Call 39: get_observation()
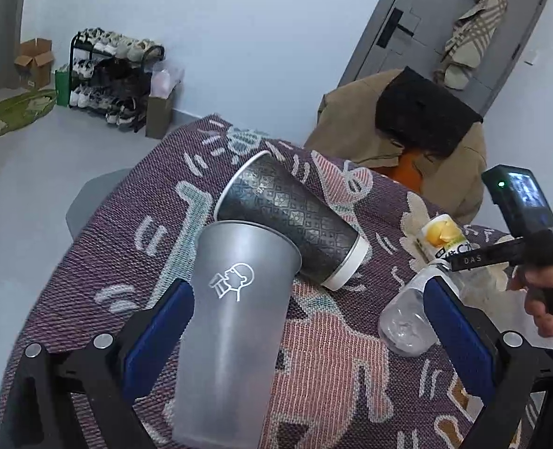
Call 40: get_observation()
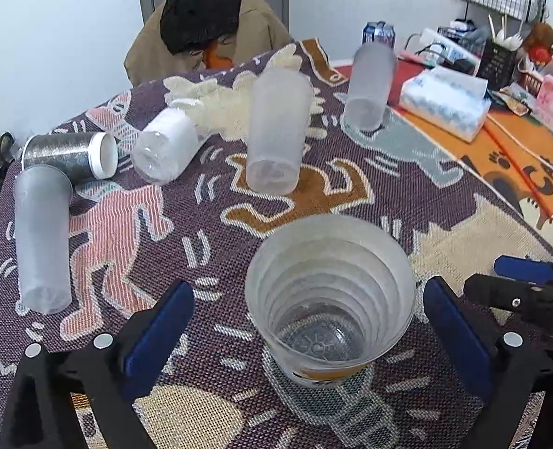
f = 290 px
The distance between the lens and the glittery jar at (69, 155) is 29.3 cm.
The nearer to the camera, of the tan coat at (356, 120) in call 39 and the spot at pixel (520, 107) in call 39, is the tan coat at (356, 120) in call 39.
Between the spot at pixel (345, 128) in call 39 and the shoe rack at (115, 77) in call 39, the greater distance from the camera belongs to the shoe rack at (115, 77) in call 39.
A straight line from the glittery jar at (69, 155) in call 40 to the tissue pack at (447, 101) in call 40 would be 54.0 cm long.
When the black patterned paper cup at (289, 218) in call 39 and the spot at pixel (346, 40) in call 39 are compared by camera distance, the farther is the spot at pixel (346, 40) in call 39.
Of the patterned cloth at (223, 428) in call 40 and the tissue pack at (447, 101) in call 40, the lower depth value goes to the patterned cloth.
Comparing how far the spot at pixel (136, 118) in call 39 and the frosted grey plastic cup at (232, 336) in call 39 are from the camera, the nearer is the frosted grey plastic cup at (232, 336) in call 39.
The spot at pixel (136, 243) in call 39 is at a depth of 23.9 cm.
